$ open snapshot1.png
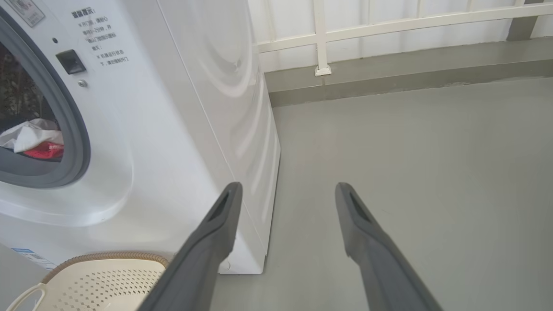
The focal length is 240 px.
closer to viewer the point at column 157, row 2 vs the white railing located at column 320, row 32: The point at column 157, row 2.
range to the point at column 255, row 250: 427 mm.
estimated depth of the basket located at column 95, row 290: 483 mm.
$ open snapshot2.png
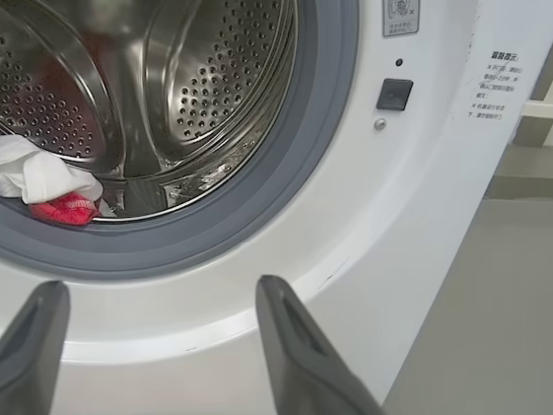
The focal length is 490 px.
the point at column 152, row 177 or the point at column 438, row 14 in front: The point at column 438, row 14.
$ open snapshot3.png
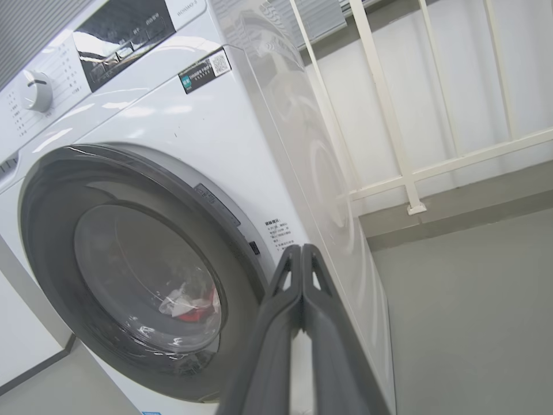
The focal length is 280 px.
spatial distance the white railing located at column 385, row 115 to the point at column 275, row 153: 830 mm.
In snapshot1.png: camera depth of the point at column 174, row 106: 231 mm.
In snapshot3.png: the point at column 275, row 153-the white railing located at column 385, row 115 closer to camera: The point at column 275, row 153.
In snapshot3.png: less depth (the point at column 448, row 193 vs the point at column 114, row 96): The point at column 114, row 96.
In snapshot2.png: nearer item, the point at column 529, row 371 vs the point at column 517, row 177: The point at column 529, row 371.
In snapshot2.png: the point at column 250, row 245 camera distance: 389 mm.
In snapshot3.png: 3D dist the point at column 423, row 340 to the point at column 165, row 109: 727 mm.
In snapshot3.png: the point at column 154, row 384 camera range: 513 mm.
